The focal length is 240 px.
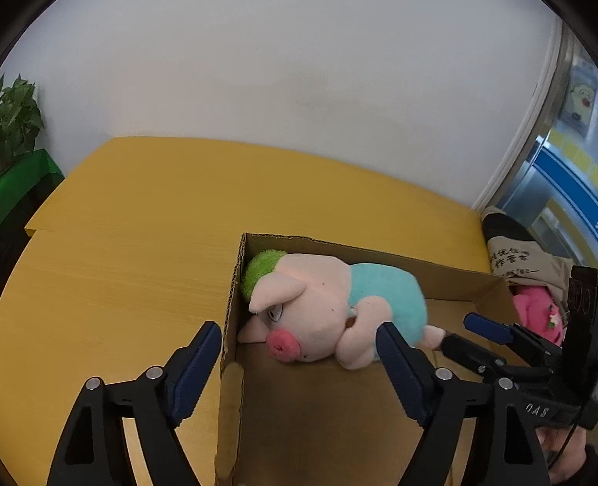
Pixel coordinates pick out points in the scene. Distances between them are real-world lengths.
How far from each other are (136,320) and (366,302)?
0.240m

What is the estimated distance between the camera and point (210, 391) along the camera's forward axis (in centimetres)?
18.2

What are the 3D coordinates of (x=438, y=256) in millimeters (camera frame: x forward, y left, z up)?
(450, -300, -25)

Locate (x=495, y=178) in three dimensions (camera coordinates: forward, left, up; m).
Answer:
(0.690, -0.789, 0.279)

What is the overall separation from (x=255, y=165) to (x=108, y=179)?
32.9 centimetres

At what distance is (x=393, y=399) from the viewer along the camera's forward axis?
0.208 m

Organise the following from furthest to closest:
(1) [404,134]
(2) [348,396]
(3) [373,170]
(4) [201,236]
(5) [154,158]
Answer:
(3) [373,170] → (1) [404,134] → (5) [154,158] → (4) [201,236] → (2) [348,396]

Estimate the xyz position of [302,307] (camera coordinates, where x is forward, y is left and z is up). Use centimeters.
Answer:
(18.4, -0.3, -5.1)

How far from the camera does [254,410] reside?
174 millimetres

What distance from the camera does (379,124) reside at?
57.7cm

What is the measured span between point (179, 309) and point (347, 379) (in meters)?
0.198

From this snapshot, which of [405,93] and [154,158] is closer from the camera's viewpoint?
[154,158]

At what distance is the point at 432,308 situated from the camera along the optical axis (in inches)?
12.16

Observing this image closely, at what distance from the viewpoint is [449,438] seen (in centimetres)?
3.9

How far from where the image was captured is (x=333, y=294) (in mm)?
188

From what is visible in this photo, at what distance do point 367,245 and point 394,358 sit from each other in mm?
325

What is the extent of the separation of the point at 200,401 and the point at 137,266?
18.5 centimetres

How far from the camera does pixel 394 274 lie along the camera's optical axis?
218 mm

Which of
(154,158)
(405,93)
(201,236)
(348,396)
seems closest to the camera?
(348,396)

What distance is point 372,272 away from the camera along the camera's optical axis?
0.708ft

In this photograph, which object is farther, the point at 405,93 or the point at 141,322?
the point at 405,93

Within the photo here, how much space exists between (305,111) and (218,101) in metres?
0.223

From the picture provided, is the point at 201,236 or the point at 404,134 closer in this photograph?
the point at 201,236
